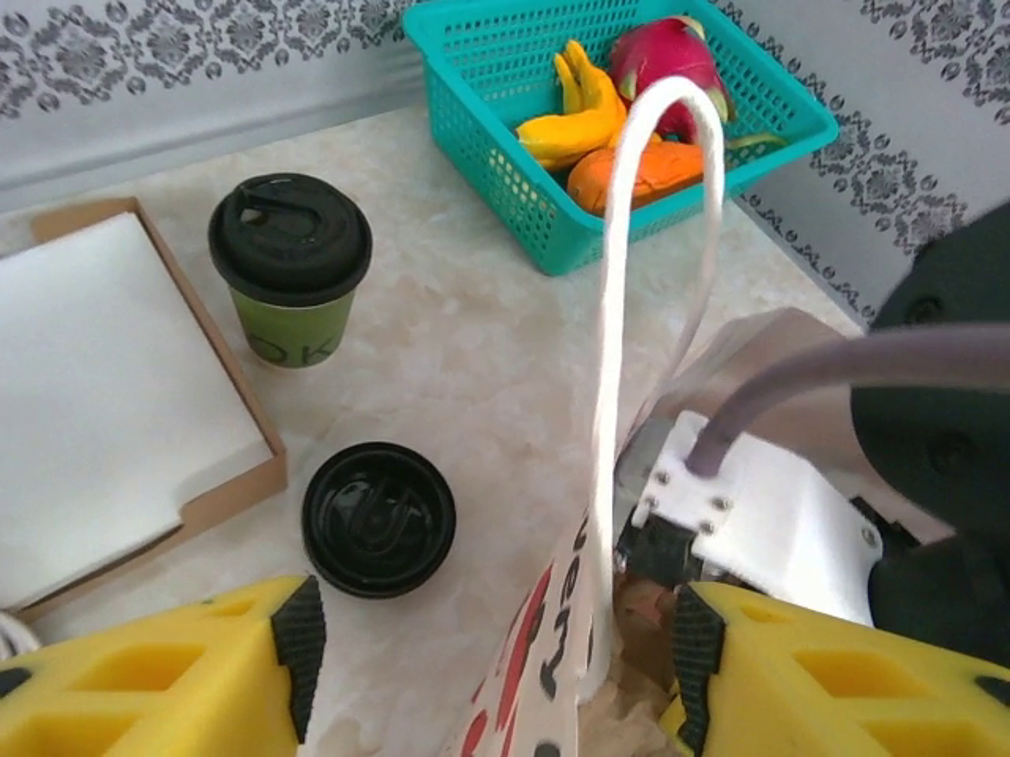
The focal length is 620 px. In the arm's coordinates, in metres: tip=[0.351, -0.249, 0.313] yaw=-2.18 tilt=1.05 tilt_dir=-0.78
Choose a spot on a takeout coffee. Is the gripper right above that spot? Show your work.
Takeout coffee: at (291, 268)
Spot straight below the gripper: (345, 732)
Error right in the picture ~ -0.066 m
Error up in the picture ~ 0.204 m
Picture right, in the arm's axes = (cos(yaw), sin(yaw)) = (cos(-2.18), sin(-2.18)) = (-0.572, -0.820)
Picture up, in the arm's axes = (-sin(yaw), cos(yaw)) = (0.820, -0.572)
Move = error right * picture right + error up * picture up = -0.066 * (-0.572, -0.820) + 0.204 * (0.820, -0.572) = (0.205, -0.063) m
New position = tip + move = (0.351, -0.249) + (0.205, -0.063) = (0.556, -0.312) m
Distance to move = sqrt(0.205**2 + (-0.063)**2) = 0.214 m
Lined up (within 0.02 m)? 0.214 >= 0.02, so no
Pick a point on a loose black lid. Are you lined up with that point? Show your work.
Loose black lid: at (379, 518)
Spot straight below the gripper: (345, 732)
Error right in the picture ~ 0.004 m
Error up in the picture ~ 0.114 m
Picture right, in the arm's axes = (cos(yaw), sin(yaw)) = (cos(-2.18), sin(-2.18)) = (-0.572, -0.820)
Picture up, in the arm's axes = (-sin(yaw), cos(yaw)) = (0.820, -0.572)
Move = error right * picture right + error up * picture up = 0.004 * (-0.572, -0.820) + 0.114 * (0.820, -0.572) = (0.091, -0.068) m
New position = tip + move = (0.351, -0.249) + (0.091, -0.068) = (0.442, -0.317) m
Distance to move = sqrt(0.091**2 + (-0.068)**2) = 0.114 m
Lined up (within 0.02 m)? 0.114 >= 0.02, so no
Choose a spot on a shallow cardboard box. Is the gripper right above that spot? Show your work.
Shallow cardboard box: at (226, 357)
Spot straight below the gripper: (345, 732)
Error right in the picture ~ -0.101 m
Error up in the picture ~ 0.195 m
Picture right, in the arm's axes = (cos(yaw), sin(yaw)) = (cos(-2.18), sin(-2.18)) = (-0.572, -0.820)
Picture up, in the arm's axes = (-sin(yaw), cos(yaw)) = (0.820, -0.572)
Move = error right * picture right + error up * picture up = -0.101 * (-0.572, -0.820) + 0.195 * (0.820, -0.572) = (0.218, -0.029) m
New position = tip + move = (0.351, -0.249) + (0.218, -0.029) = (0.569, -0.278) m
Distance to move = sqrt(0.218**2 + (-0.029)**2) = 0.220 m
Lined up (within 0.02 m)? 0.220 >= 0.02, so no
